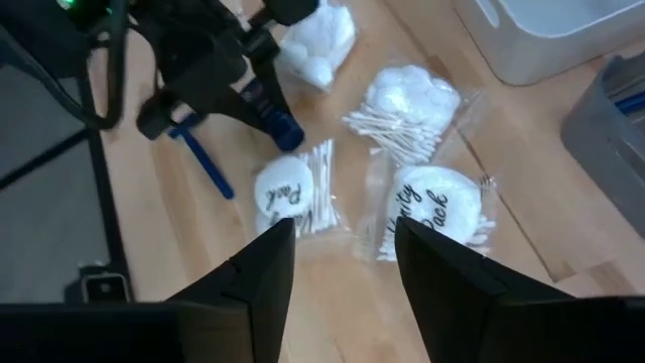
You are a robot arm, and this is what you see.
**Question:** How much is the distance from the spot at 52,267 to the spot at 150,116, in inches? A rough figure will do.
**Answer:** 65

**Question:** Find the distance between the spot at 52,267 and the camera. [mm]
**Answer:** 1462

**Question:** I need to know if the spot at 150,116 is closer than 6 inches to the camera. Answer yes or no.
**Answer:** no

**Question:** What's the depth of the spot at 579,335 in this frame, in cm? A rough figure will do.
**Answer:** 4

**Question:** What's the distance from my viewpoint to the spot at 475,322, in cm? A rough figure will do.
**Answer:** 7

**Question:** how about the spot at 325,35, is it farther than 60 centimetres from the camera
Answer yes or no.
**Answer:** no

